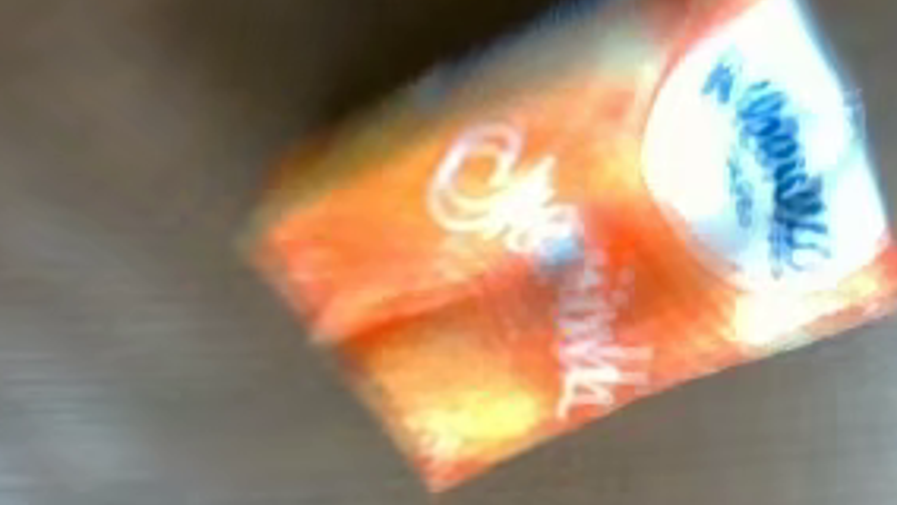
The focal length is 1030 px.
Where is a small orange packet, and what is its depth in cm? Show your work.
Pixel: (579, 231)
Endpoints: (329, 348), (851, 92)
Size in the image = sqrt((851 - 329)^2 + (348 - 92)^2) = 581 px
Real size: about 7.6 cm
Distance from the camera = focal length * real size / size in the image = 1030 * 7.6 / 581 = 13.5 cm
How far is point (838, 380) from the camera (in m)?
0.18
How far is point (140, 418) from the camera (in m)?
0.18
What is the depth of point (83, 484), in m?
0.19
